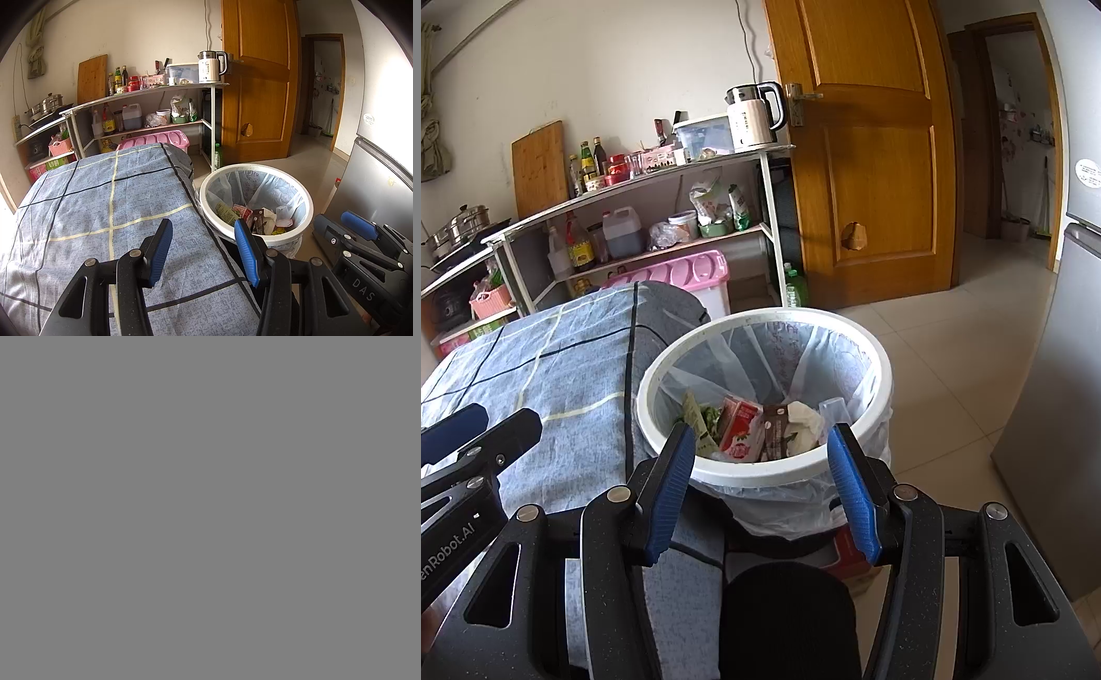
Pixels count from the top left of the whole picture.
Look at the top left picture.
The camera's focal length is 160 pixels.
the blue checked tablecloth at pixel (103, 207) depth (from camera): 275 millimetres
lens-to-spot at (115, 273) distance: 63 millimetres
distance from the spot at (179, 313) to the blue checked tablecloth at pixel (103, 207): 249 millimetres
the spot at (115, 273) to the spot at (186, 98) dist: 1342 millimetres
nearest to cam (the spot at (186, 98)|the spot at (106, 212)): the spot at (106, 212)
larger camera distance the spot at (179, 313) or the spot at (274, 72): the spot at (274, 72)
nearest to cam (the spot at (324, 123)|the spot at (282, 155)): the spot at (282, 155)
